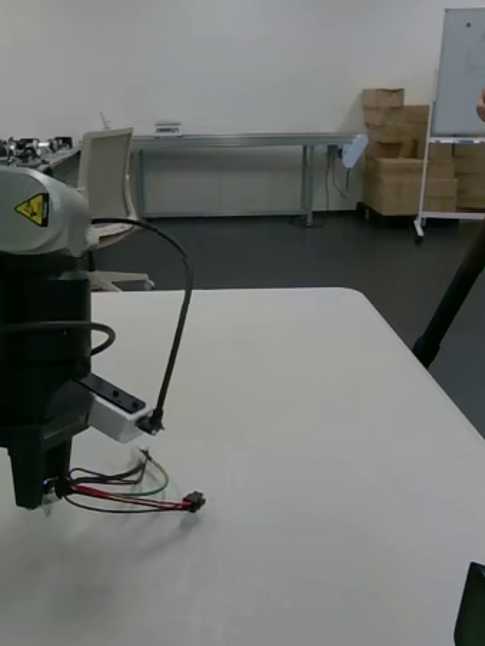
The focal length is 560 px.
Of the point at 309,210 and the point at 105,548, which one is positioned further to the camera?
the point at 309,210

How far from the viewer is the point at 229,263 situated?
158.40 inches

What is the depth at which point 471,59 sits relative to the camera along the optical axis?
13.321 feet

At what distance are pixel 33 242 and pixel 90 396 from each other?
0.132 meters

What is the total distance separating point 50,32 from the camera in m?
4.462

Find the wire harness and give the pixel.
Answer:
(125, 498)

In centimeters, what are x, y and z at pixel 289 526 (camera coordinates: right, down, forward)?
(4.4, 19.0, 53.2)

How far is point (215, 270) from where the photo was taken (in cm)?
387.3

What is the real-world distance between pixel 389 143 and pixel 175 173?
6.252ft

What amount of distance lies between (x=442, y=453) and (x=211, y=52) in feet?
15.415

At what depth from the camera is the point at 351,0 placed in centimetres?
462.7

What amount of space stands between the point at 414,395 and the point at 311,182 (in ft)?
14.926

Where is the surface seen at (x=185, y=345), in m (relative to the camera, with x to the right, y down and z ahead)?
(-0.094, 0.036, 0.924)

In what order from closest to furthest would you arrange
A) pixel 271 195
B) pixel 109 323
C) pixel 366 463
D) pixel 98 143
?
pixel 366 463 < pixel 109 323 < pixel 98 143 < pixel 271 195

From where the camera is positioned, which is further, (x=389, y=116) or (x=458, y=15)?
(x=389, y=116)

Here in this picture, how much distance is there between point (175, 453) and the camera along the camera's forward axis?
0.637m

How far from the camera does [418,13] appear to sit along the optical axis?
4.710 metres

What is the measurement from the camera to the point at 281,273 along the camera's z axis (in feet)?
12.493
